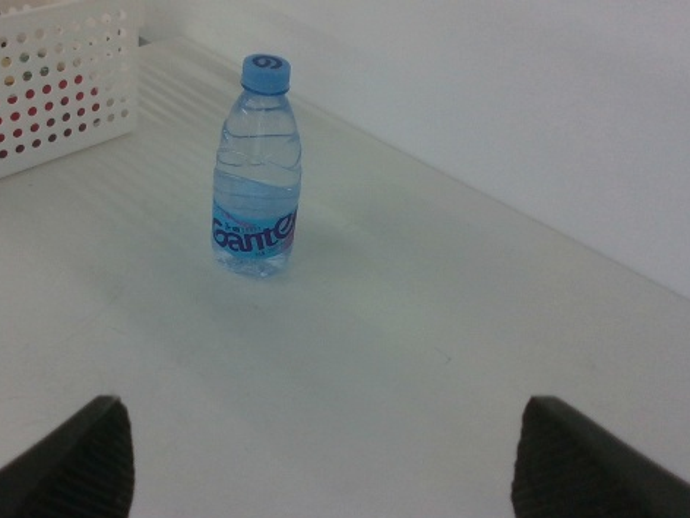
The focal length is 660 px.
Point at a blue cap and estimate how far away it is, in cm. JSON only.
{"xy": [266, 68], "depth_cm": 41.7}
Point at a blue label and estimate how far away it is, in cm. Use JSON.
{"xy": [253, 239], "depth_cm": 48.6}
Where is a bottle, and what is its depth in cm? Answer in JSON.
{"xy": [256, 173], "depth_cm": 45.3}
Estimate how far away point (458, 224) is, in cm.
60.6
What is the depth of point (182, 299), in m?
0.49
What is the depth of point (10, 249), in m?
0.52
